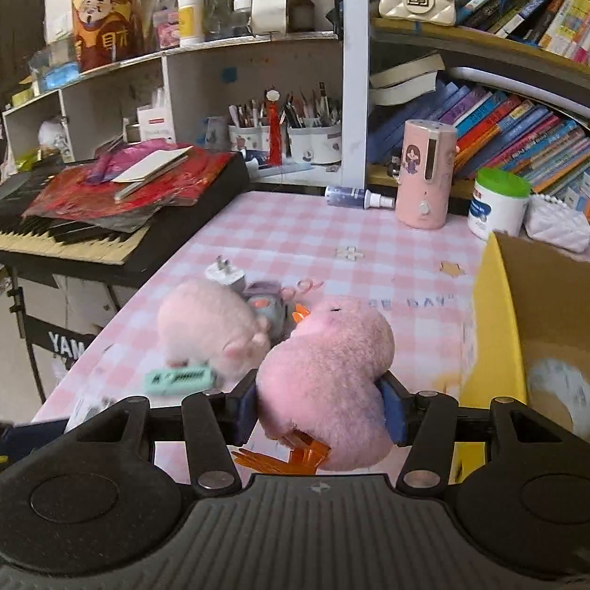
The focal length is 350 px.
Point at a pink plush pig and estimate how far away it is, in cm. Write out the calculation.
Location: (207, 324)
Opposite edges: (206, 363), (224, 286)
Apparent span = sqrt((224 - 206)^2 + (363 - 286)^2) = 79 px
Physical span ≈ 6.9 cm
Depth = focal length * physical span / apparent span = 350 * 6.9 / 79 = 30.6 cm
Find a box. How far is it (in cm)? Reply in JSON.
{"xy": [548, 289], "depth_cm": 30.0}
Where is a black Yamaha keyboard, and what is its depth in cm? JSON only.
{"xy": [118, 263], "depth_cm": 45.6}
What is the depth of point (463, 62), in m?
0.516
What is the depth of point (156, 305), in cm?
39.7
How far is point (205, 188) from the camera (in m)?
0.551
